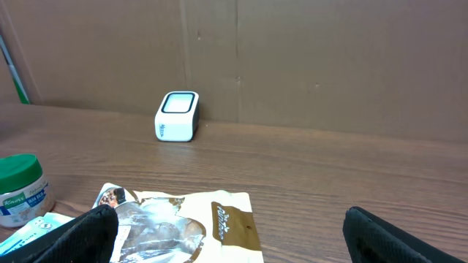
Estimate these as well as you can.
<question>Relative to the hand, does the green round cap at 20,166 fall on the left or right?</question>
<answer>Left.</answer>
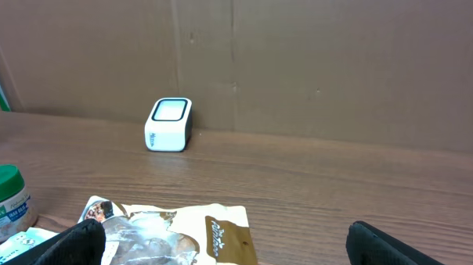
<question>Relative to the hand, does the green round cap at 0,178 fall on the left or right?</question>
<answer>Left.</answer>
